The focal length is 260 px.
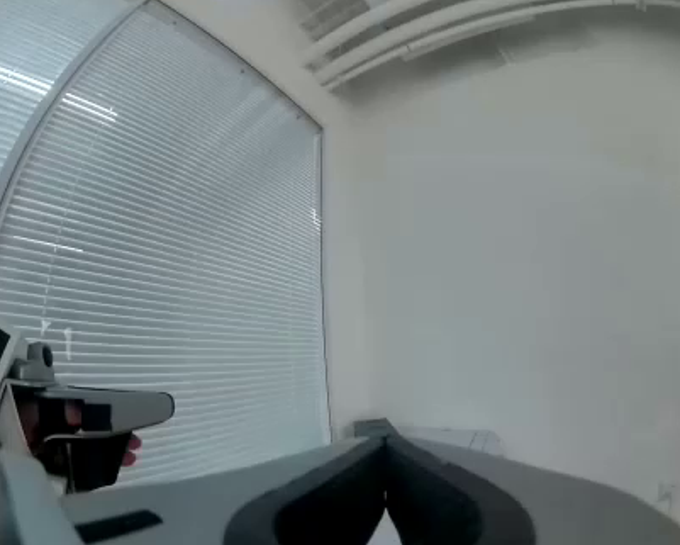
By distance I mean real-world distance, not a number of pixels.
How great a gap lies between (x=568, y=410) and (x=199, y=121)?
1697mm

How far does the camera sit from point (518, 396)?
754 mm

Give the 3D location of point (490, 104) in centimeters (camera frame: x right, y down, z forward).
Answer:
(74.0, -91.9, 111.3)

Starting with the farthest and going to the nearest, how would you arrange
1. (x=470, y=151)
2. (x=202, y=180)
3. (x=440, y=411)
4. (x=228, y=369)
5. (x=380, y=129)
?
1. (x=380, y=129)
2. (x=470, y=151)
3. (x=440, y=411)
4. (x=202, y=180)
5. (x=228, y=369)

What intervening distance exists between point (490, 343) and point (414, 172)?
942 millimetres

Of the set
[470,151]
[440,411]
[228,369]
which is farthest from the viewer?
[470,151]

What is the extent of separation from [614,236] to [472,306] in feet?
2.149

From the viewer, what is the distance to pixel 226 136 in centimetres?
92.6

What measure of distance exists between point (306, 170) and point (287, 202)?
0.252m

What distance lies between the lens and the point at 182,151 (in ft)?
2.556

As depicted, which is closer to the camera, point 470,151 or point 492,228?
point 492,228

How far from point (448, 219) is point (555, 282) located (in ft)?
1.784

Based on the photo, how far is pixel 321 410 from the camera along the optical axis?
0.956m

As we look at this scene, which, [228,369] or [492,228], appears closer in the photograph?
[228,369]

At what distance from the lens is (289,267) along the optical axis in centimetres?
103.4

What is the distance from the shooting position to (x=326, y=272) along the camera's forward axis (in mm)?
1149

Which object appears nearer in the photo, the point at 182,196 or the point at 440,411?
the point at 182,196

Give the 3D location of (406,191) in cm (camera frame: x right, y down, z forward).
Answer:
(33.4, -43.3, 130.6)

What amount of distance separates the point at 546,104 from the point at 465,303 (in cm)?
109.0

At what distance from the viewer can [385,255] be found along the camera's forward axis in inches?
50.68

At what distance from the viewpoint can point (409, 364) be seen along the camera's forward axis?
1072 millimetres

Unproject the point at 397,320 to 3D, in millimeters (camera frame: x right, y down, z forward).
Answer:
(268, 221, 1162)

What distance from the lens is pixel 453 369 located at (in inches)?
37.11
